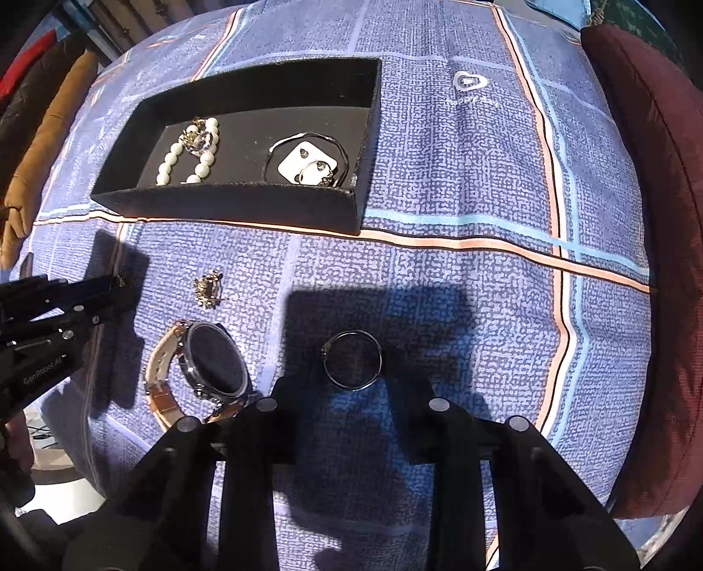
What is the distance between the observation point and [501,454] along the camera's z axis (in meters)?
0.061

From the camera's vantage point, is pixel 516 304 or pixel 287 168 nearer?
pixel 516 304

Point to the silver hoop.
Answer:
[353,360]

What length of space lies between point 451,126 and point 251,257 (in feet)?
0.480

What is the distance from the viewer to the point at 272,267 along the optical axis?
0.460 feet

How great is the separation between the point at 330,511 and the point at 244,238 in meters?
0.159

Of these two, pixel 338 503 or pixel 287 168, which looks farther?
pixel 287 168

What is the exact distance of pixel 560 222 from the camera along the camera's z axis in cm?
12.0

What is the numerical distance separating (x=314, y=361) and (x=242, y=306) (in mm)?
49

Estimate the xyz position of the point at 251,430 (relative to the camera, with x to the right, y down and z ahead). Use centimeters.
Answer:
(-2.9, 4.3, 6.8)

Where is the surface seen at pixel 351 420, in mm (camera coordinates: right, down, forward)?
(0, 66, 119)

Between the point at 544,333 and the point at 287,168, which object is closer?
the point at 544,333

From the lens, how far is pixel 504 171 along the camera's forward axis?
0.128 m

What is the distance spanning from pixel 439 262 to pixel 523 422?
8.6 centimetres

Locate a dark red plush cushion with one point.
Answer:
(659, 220)

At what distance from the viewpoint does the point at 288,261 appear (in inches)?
5.52

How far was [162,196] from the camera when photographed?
120mm

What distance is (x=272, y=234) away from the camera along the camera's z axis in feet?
0.472

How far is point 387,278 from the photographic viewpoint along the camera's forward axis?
13.4 cm
